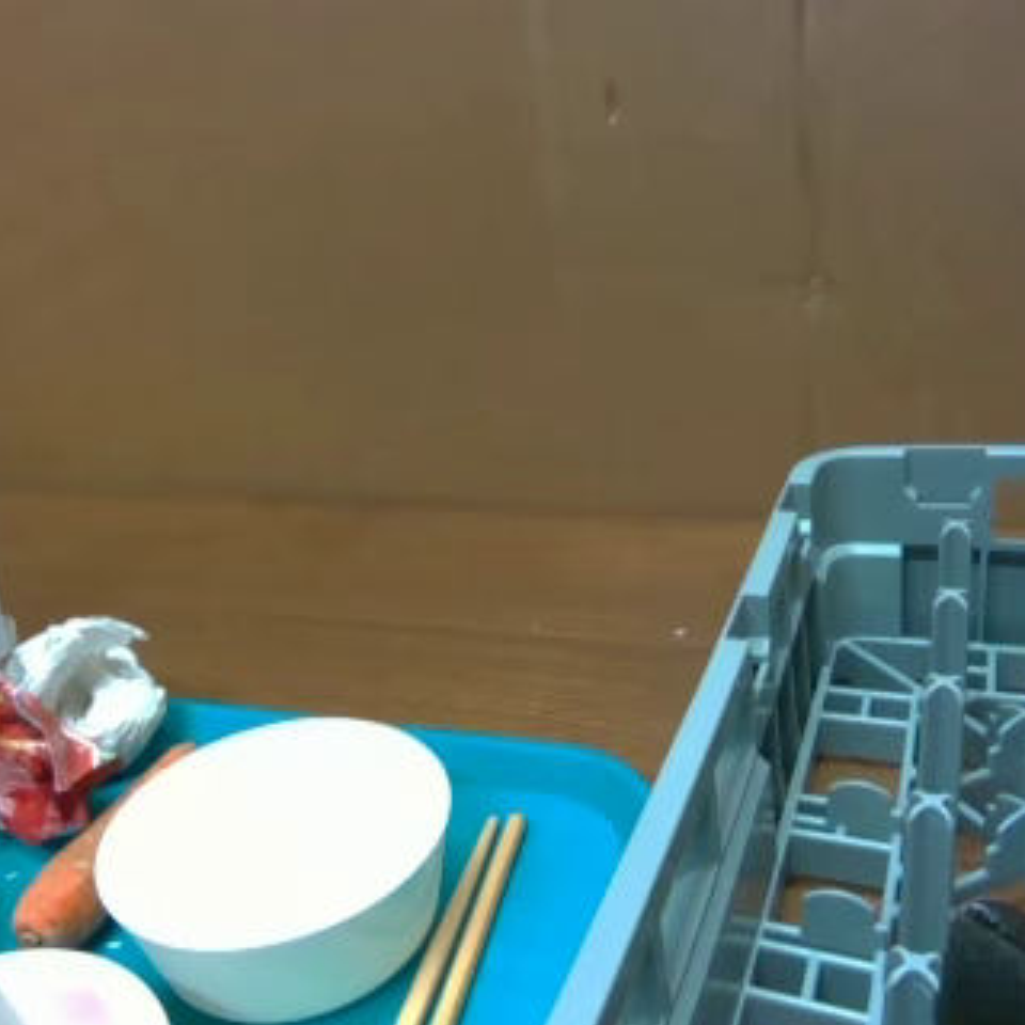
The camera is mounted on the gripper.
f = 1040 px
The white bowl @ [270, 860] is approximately 11.1cm in width.
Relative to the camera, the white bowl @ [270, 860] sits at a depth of 34.5cm.
